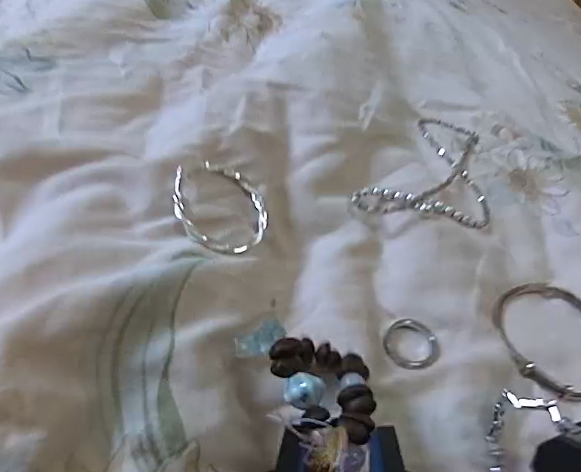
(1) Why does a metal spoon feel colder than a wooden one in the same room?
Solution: Metal conducts heat away from your hand faster than wood does.
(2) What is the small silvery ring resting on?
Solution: It is resting on the pale, rumpled fabric with a flower pattern.
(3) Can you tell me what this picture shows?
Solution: Several pieces of jewelry, including silvery bracelets and a dark-beaded piece, are spread out on a pale, flower-patterned cloth, with dark gripper parts at the bottom edge.
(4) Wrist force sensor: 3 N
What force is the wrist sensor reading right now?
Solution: 3 N
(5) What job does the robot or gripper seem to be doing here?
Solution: It seems to be picking up or sorting pieces of jewelry.
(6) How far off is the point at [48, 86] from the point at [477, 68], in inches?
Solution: That's roughly 15.2 in.
